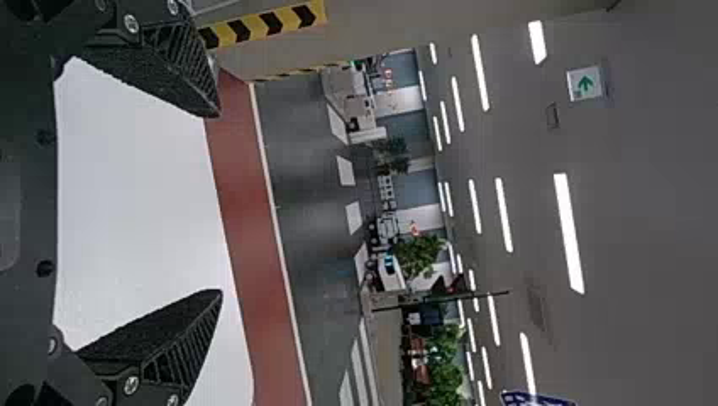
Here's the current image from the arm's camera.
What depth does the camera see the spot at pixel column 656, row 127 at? 230 cm from the camera.
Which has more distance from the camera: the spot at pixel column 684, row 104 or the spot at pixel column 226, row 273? Looks like the spot at pixel column 684, row 104.
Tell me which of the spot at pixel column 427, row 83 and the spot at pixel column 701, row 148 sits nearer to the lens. The spot at pixel column 701, row 148, it seems.
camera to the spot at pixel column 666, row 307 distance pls The spot at pixel column 666, row 307 sits about 249 cm away.
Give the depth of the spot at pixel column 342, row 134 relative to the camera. 799 cm or so.
